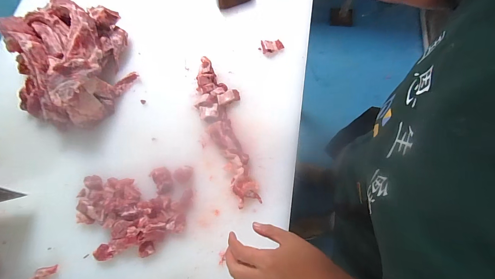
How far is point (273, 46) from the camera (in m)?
0.612
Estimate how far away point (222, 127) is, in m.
0.539
